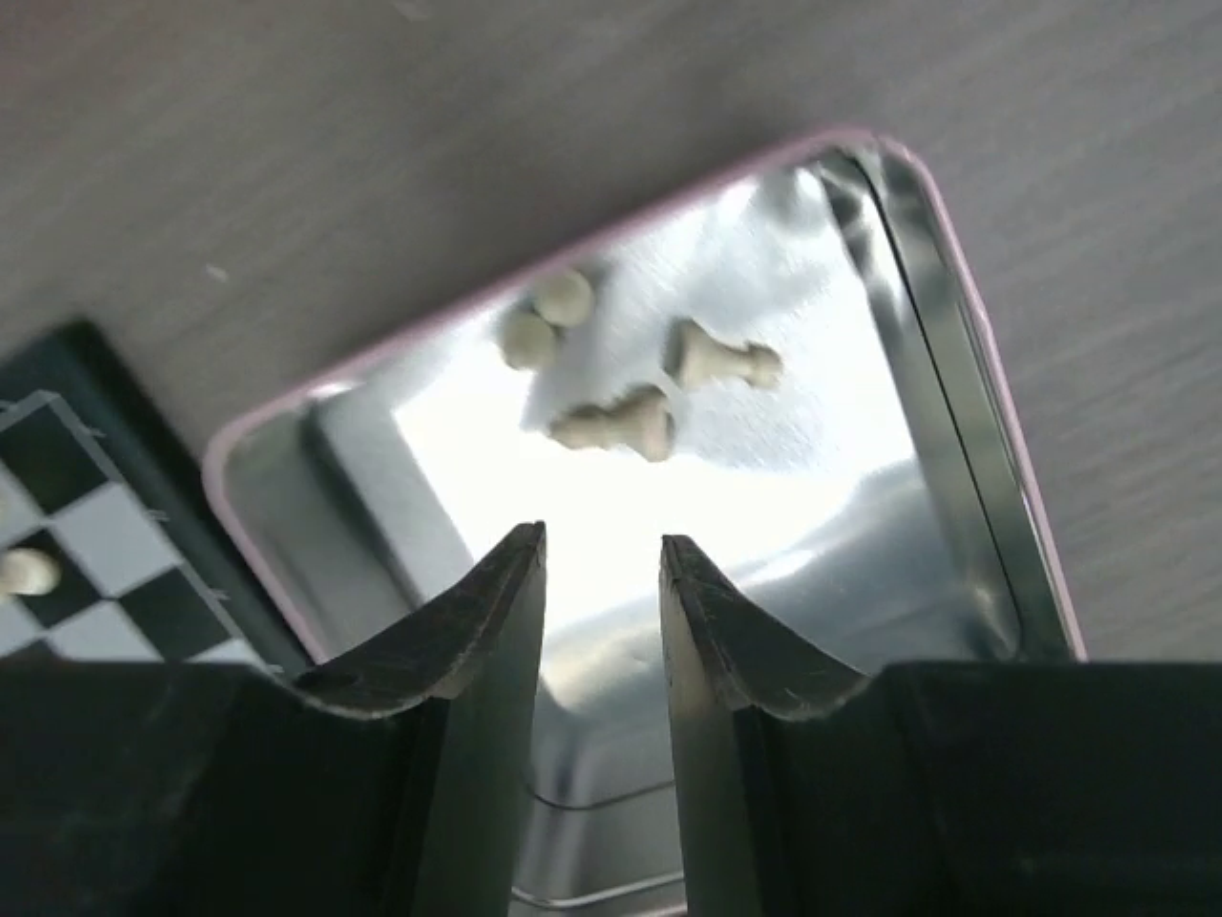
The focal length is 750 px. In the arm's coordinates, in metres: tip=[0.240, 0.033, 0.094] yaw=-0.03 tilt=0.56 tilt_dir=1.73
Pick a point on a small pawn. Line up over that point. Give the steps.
Small pawn: pixel (707, 362)
Where the gripper would land: (631, 445)
Offset right in the image ~ 0.020 m
Offset up in the image ~ 0.025 m
Image right, in the arm's axes = (cos(yaw), sin(yaw)) = (cos(-0.03), sin(-0.03)) = (1.000, -0.030)
Image up, in the arm's axes = (-sin(yaw), cos(yaw)) = (0.030, 1.000)
Move = offset right * image right + offset up * image up = 0.020 * (1.000, -0.030) + 0.025 * (0.030, 1.000) = (0.021, 0.024) m
Goal = tip + move = (0.240, 0.033) + (0.021, 0.024) = (0.261, 0.057) m
Length of the move = sqrt(0.021**2 + 0.024**2) = 0.032 m
Already lined up (within 0.02 m)? 0.032 >= 0.02, so no
